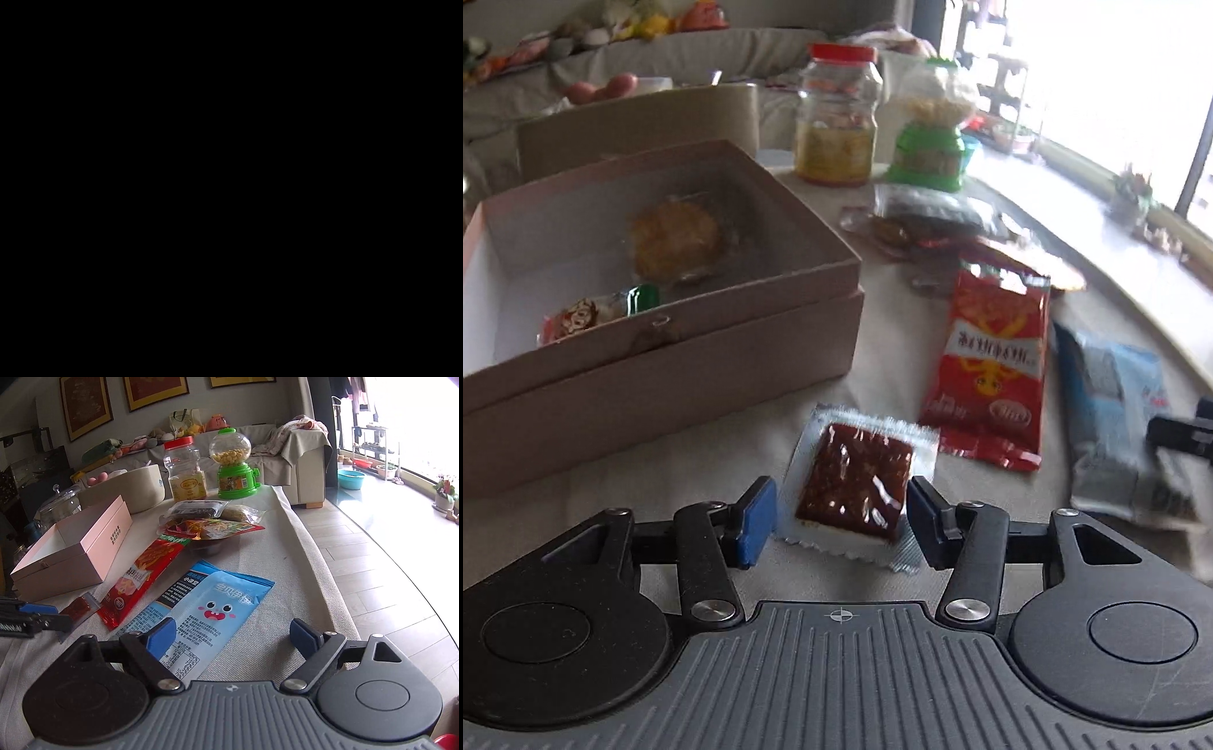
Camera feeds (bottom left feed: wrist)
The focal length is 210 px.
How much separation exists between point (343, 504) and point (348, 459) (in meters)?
2.149

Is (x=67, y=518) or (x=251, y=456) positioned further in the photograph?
(x=251, y=456)

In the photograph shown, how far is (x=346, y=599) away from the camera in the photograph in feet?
2.764

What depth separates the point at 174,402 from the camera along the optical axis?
1.640 m

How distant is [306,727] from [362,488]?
2604 mm

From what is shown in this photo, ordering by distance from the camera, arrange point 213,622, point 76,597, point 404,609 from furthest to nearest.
point 404,609, point 76,597, point 213,622

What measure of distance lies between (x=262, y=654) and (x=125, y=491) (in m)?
0.452

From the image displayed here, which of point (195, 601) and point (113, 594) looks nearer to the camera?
point (195, 601)

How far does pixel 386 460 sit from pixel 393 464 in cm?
18.7

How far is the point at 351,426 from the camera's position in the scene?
8.211 ft

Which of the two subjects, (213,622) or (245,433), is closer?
(213,622)

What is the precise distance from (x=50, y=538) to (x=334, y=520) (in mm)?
1598

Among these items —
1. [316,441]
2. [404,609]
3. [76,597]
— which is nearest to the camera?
[76,597]

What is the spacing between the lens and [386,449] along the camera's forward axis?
6.651ft

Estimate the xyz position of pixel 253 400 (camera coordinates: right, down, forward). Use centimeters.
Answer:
(22.2, -174.4, 165.9)

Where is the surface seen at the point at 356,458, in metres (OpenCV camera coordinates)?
(2.098, -1.914, 2.797)

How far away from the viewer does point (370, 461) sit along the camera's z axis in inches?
101.55

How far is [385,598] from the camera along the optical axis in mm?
789

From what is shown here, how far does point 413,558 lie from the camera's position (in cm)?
95.2

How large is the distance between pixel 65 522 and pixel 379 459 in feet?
12.254

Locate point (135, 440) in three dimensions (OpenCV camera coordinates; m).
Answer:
(-1.013, -1.384, 1.772)

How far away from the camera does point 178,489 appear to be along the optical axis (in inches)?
16.80

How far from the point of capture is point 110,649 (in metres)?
0.076
